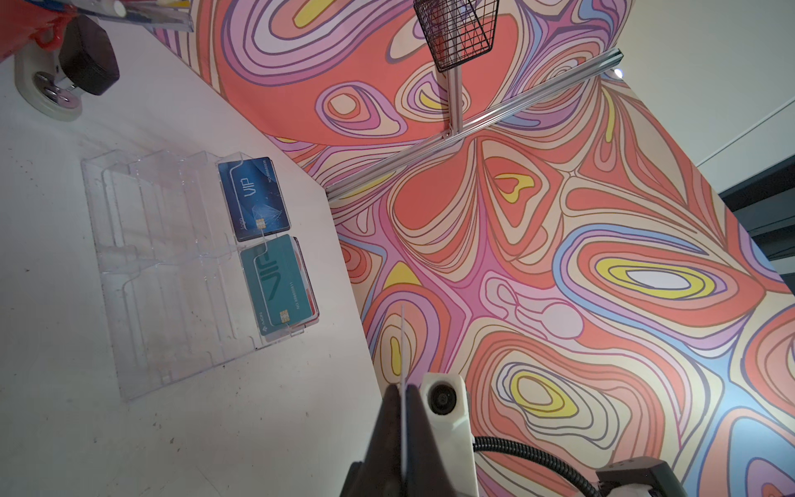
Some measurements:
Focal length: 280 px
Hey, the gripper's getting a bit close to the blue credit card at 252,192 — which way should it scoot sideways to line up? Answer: Left
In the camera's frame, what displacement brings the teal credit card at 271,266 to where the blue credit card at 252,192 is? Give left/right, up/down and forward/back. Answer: Left by 3.2 centimeters, up by 7.7 centimeters, forward by 2.3 centimeters
